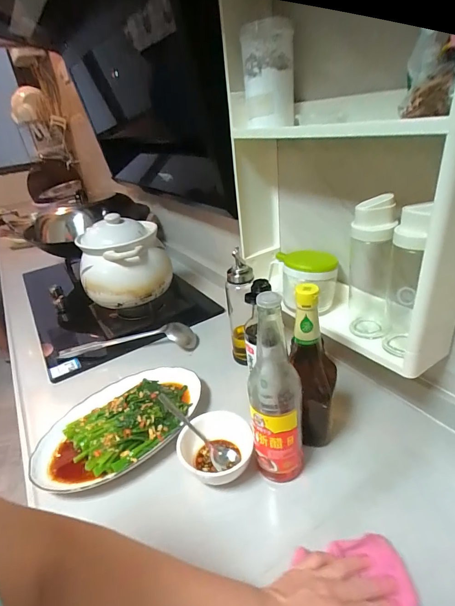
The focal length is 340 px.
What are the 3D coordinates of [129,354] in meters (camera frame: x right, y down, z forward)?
(-0.234, 0.124, 0.817)

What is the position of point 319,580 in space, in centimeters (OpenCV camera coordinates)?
(9.6, 28.8, 35.1)

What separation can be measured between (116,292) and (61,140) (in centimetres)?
178.6

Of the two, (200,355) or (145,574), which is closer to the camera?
(145,574)

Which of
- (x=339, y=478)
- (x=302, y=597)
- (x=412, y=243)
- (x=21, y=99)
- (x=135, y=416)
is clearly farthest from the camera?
(x=21, y=99)

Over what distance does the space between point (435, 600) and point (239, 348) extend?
47.3 cm

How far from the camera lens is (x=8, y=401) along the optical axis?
177.4cm

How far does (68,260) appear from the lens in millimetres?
1312

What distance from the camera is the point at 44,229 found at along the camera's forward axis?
1.198 meters

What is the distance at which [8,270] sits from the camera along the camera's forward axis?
1790 mm

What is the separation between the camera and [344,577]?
1.188 ft

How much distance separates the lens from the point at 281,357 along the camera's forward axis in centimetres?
44.1

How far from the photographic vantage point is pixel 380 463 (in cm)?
48.7

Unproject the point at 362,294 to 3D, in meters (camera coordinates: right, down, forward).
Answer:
(0.235, -0.015, 0.592)

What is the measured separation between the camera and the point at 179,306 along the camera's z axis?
955 millimetres

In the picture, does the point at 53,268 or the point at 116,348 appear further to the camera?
the point at 53,268

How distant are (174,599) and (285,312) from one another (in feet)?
1.502

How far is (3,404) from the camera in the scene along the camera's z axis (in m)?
1.766

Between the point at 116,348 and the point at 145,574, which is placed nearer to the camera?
the point at 145,574

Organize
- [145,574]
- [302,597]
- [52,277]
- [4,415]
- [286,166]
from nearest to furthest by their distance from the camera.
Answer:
[145,574], [302,597], [286,166], [52,277], [4,415]

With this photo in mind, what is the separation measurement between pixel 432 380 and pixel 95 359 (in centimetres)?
69.7

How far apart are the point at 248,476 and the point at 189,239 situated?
993 mm

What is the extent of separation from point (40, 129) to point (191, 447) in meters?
2.411
